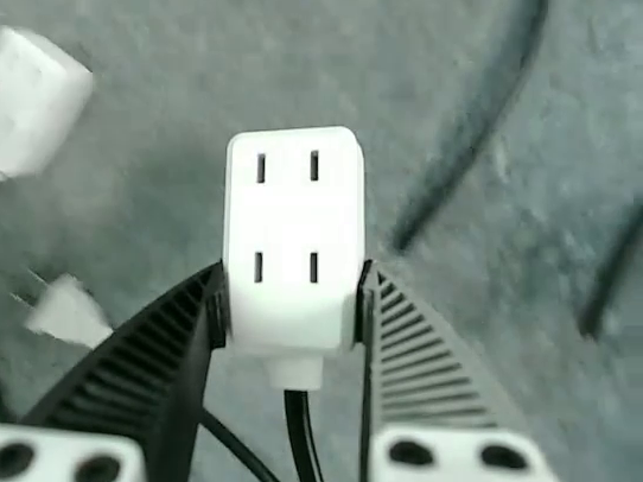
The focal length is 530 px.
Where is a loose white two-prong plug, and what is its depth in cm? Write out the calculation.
Position in the image: (63, 314)
Edges: (55, 338), (73, 277)
Size in pixels = √((73 − 55)² + (338 − 277)²) = 64 px
Actual size ≈ 2.4 cm
Depth = focal length × actual size ÷ size in pixels = 530 × 2.4 ÷ 64 = 19.9 cm
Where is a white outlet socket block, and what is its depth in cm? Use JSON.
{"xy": [293, 219], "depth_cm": 12.3}
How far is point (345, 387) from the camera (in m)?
0.199
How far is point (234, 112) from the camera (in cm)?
19.6
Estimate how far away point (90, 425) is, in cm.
8.2
